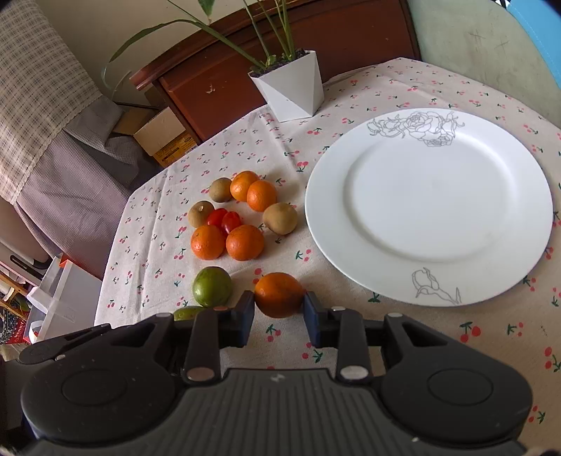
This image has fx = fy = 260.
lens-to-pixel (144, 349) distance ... 6.2 centimetres.
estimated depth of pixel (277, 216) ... 20.6 centimetres.
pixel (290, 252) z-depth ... 20.5 centimetres.
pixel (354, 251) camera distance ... 16.7 centimetres.
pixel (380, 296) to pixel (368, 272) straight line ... 1.9 centimetres.
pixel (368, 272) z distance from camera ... 15.2 centimetres.
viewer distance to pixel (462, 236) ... 14.2 centimetres.
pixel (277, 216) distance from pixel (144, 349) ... 15.6 centimetres.
